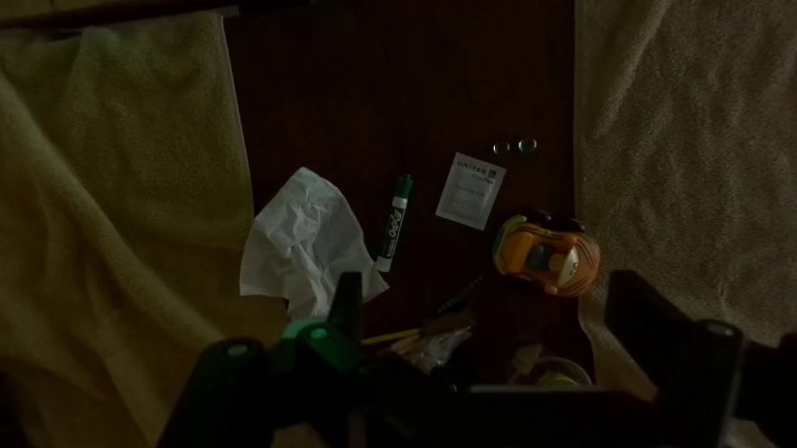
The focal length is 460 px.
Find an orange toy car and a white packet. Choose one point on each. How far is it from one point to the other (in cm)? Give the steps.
Orange toy car: at (551, 257), depth: about 51.3 cm
White packet: at (474, 181), depth: about 55.0 cm
Difference in the image plane: about 12.0 cm
Depth difference = 55.0 - 51.3 = 3.7 cm
Straight-line distance = sqrt(difference in the image plane^2 + depth difference^2) = sqrt(12.0^2 + 3.7^2) = 12.6 cm
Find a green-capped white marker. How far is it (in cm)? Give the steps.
Position in the image: (405, 181)
Edge pixels: (381, 271), (407, 174)
Apparent size = sqrt((407 - 381)^2 + (271 - 174)^2) = 100 px
Real size: about 12.2 cm
Distance = focal length * real size / apparent size = 460 * 12.2 / 100 = 56.1 cm
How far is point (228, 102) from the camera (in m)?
0.53
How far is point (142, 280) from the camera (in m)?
0.55
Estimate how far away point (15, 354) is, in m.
0.58
